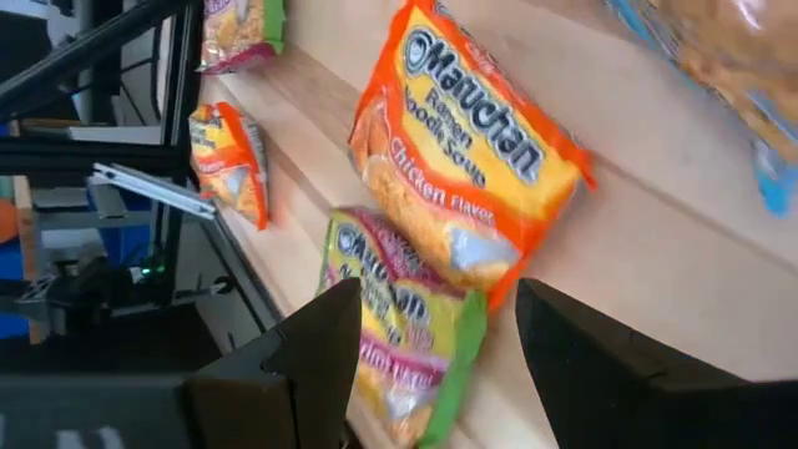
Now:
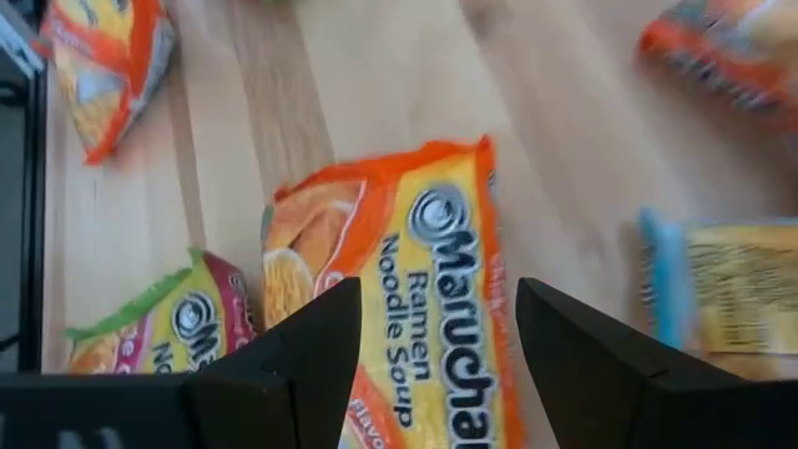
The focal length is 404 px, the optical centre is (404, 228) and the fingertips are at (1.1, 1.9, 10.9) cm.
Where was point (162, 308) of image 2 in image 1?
[331, 248]
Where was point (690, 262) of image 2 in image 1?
out of view
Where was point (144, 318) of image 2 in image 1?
[326, 262]
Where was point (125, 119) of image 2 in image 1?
[261, 189]
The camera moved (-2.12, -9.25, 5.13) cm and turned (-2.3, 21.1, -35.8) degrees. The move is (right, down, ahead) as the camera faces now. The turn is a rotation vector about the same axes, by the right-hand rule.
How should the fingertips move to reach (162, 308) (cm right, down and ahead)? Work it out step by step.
Match in image 1: (331, 248)
Lens distortion: small
Without the rotation = (331, 248) rotated by (2.3, -21.1, 35.8) degrees = (177, 131)
Parallax in y = 131 - 308 = -177 px
Pixels from centre = 131 - 228 = -97 px
Depth = (focal length · move down - pixels from centre · move ahead) / parallax = (404 · (-9.25) - (-97) · 5.13) / (-177) = (-3737 - (-497.61)) / (-177) = -3239.39 / (-177) = 18.3 cm
Right of the camera ≈ -11.1 cm
Down from the camera ≈ 3.7 cm
From the fingertips = (right, down, depth) - fingertips = (-11.1, 3.7, 18.3) - (1.1, 1.9, 10.9) = (-12.2, 1.8, 7.4) cm
Between the fingers? no
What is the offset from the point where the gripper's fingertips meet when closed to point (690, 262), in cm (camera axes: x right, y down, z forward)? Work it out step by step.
Match in image 1: out of view, so can't triangulate
Estimated depth ≈ 12.0 cm
Right of the camera = (x - centre x) · depth / focal length = (690 - 404) · 12.0 / 404 = 8.5 cm
Down from the camera = (y - centre y) · depth / focal length = (262 - 228) · 12.0 / 404 = 1.0 cm
From the fingertips = (right, down, depth) - fingertips = (8.5, 1.0, 12.0) - (1.1, 1.9, 10.9) = (7.4, -0.9, 1.1) cm
Between the fingers? no
